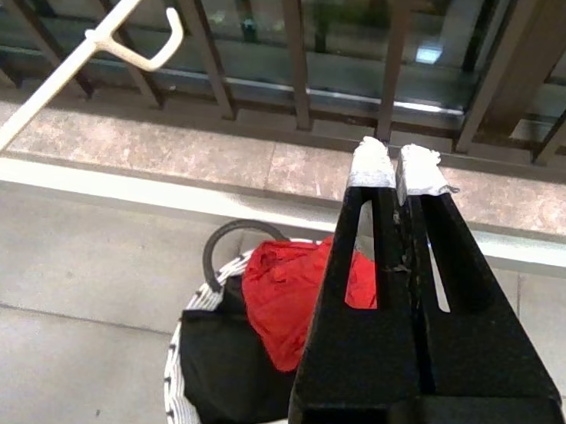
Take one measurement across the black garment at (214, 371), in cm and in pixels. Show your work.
Actual size ≈ 12.2 cm
Edges: (185, 388), (262, 345)
Size in pixels = sqrt((262 - 185)^2 + (388 - 345)^2) = 88 px
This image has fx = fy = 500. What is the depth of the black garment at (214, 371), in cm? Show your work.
Depth = focal length * actual size / size in pixels = 500 * 12.2 / 88 = 69.3 cm
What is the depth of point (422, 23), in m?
0.62
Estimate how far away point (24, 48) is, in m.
0.80
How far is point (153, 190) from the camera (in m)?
1.02
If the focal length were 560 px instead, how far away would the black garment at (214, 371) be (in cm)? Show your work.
Depth = focal length * actual size / size in pixels = 560 * 12.2 / 88 = 77.6 cm
